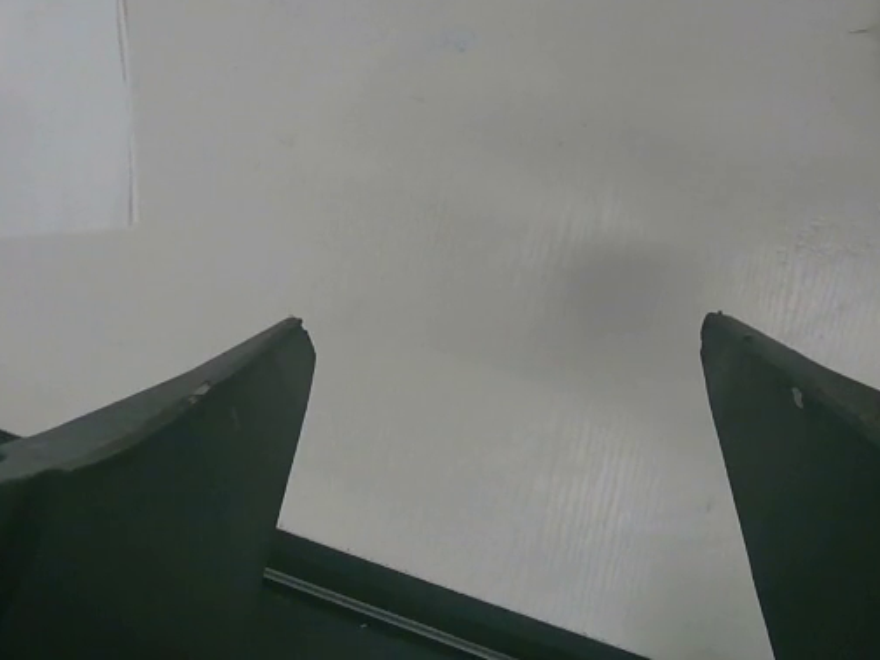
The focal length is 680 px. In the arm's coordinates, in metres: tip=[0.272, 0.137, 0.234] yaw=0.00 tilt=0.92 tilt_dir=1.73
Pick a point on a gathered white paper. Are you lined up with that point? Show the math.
Gathered white paper: at (42, 126)
Spot straight below the gripper: (596, 290)
Error right in the image ≈ -0.356 m
Error up in the image ≈ 0.104 m
Image right, in the arm's axes = (cos(yaw), sin(yaw)) = (cos(0.00), sin(0.00)) = (1.000, 0.000)
Image up, in the arm's axes = (-sin(yaw), cos(yaw)) = (0.000, 1.000)
Move = error right × image right + error up × image up = -0.356 × (1.000, 0.000) + 0.104 × (0.000, 1.000) = (-0.356, 0.104) m
New position = tip + move = (0.272, 0.137) + (-0.356, 0.104) = (-0.084, 0.241) m
Length of the move = √((-0.356)² + 0.104²) = 0.371 m
Lined up (within 0.02 m)? 0.371 ≥ 0.02, so no
